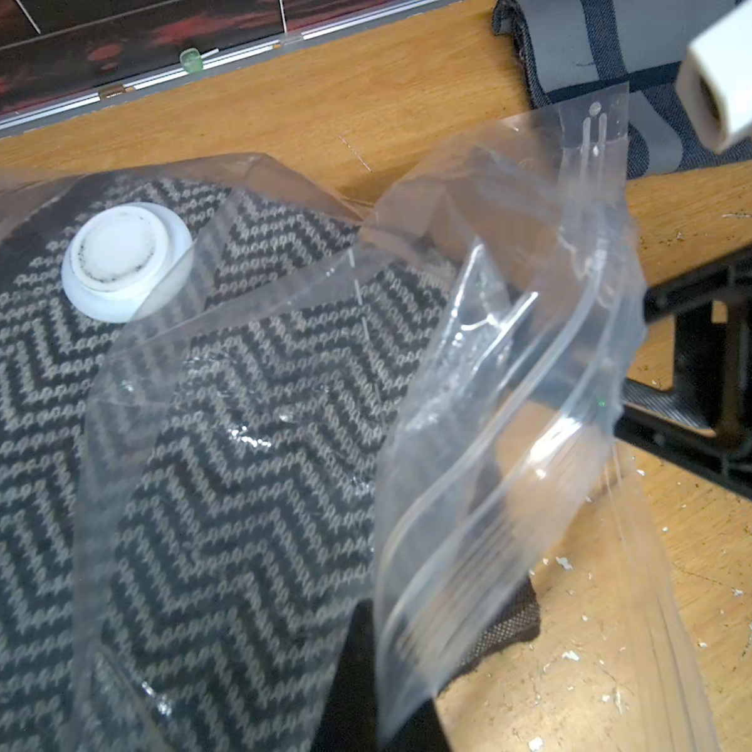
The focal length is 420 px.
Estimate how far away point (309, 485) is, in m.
0.14
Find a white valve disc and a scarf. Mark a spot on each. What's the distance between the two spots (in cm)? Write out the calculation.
White valve disc: pixel (125, 259), depth ≈ 16.4 cm
Scarf: pixel (209, 455), depth ≈ 14.9 cm
Offset in the image plane ≈ 7.9 cm
Depth offset = 16.4 - 14.9 = 1.5 cm
Distance = √(offset in the image plane² + depth offset²) = √(7.9² + 1.5²) = 8.0 cm
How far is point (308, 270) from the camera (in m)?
0.17
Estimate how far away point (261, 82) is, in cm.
40.9
